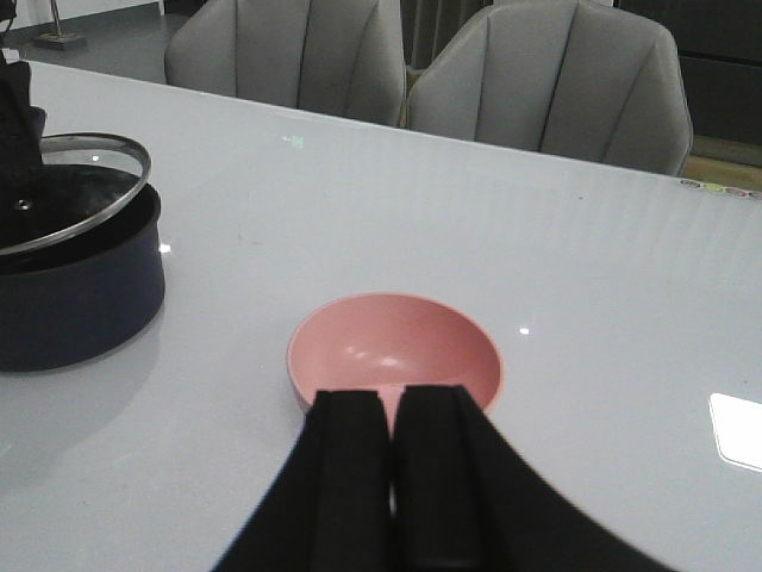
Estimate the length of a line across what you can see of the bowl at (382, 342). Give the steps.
True size ≈ 13.4 cm
Edges: (287, 360), (500, 360)
Apparent size = 500 - 287 = 213 px
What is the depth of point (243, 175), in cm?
71.0
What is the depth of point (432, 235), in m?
0.621
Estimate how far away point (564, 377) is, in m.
0.450
